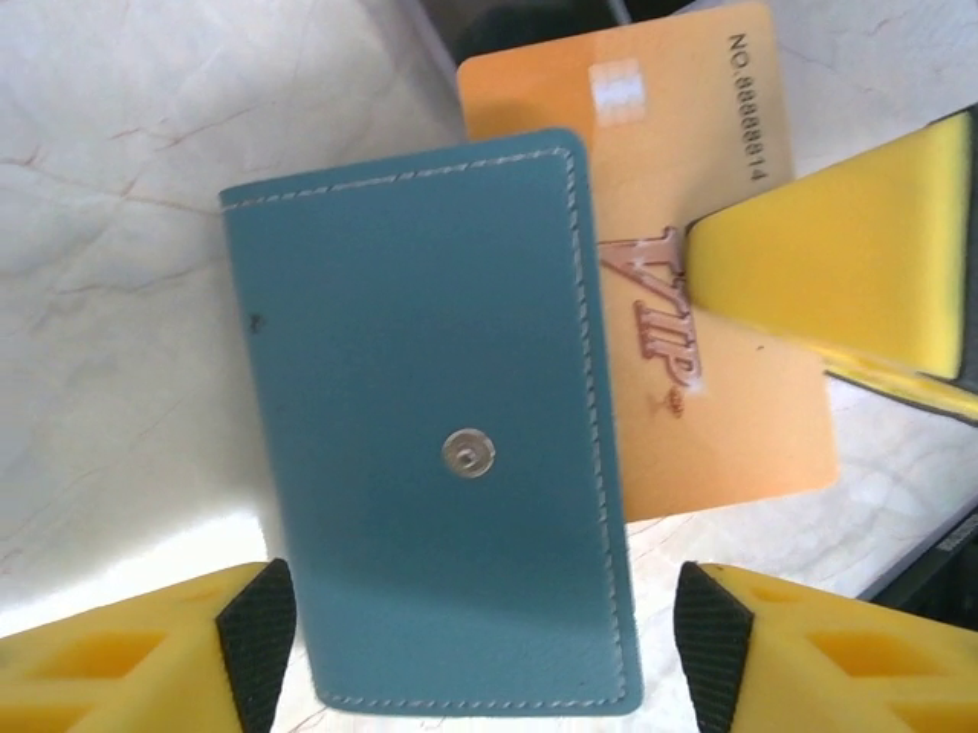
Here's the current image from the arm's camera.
**Should the gripper move up or down in the image if it needs to get away from the shiny metal snap?**
down

**To reach the shiny metal snap, does the card need to go left or right, judging by the image?**
left

**If the robot picked up the card and carried it over to the holder seen at (x=434, y=443), would it move up or down in the image?**
down

**Which side is the holder seen at (x=434, y=443) on compared to the card in the image, right or left?**
left

